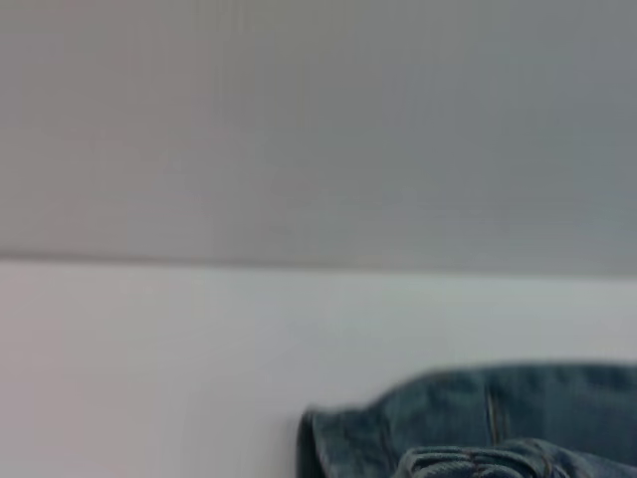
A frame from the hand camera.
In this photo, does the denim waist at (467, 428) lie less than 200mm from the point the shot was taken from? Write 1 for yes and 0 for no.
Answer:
0
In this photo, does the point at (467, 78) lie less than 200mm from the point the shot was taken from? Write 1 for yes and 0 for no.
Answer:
0
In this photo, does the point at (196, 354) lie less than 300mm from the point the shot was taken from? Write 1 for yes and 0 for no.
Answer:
0
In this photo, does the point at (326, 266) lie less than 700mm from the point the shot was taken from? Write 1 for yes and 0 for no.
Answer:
1
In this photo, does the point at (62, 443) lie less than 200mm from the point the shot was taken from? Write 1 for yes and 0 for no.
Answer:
0
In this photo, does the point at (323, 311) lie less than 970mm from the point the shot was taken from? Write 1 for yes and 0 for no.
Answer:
1
